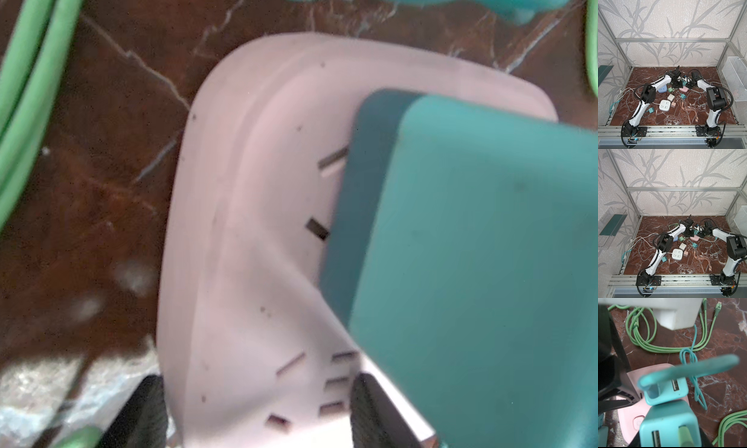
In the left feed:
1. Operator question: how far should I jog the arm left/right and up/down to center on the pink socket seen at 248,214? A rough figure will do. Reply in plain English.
Move the gripper 0 inches left and 2 inches up.
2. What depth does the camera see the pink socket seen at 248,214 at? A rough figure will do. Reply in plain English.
About 3 inches.
